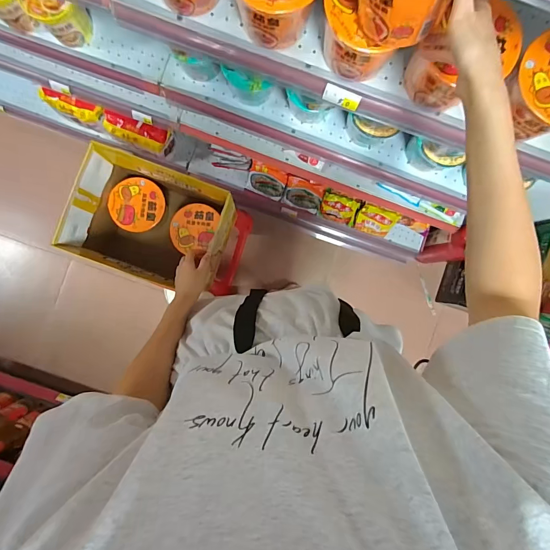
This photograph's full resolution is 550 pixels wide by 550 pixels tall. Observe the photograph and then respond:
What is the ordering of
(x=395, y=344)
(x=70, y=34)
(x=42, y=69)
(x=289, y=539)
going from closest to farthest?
(x=289, y=539)
(x=395, y=344)
(x=70, y=34)
(x=42, y=69)

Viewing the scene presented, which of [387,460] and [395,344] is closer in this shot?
[387,460]

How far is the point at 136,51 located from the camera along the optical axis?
83.2 cm

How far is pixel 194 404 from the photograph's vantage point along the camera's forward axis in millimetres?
319

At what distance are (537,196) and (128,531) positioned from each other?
124.3cm

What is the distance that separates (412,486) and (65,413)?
0.36m

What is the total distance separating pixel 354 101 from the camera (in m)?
0.59

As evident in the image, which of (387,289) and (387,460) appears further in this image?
(387,289)

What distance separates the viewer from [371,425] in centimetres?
26.6

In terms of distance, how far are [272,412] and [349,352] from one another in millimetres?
95

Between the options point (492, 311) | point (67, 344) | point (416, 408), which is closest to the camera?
point (416, 408)

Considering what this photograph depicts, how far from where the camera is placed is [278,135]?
3.141ft

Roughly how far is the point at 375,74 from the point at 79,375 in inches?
59.69

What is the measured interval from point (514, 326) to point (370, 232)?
95.7 cm

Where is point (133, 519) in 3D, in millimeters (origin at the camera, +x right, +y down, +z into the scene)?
(-93, 160, 233)

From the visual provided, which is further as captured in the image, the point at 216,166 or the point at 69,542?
the point at 216,166

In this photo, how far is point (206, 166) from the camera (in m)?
1.27

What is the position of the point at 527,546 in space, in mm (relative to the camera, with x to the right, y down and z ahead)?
(132, 142, 185)

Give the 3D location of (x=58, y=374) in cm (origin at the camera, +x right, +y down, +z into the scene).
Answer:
(-87.2, 39.9, 142.9)

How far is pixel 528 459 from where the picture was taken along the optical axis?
0.23m

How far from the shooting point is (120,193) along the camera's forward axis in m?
0.88

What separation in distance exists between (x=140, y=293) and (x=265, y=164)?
81.8cm

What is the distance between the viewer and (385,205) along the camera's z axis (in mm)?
1182
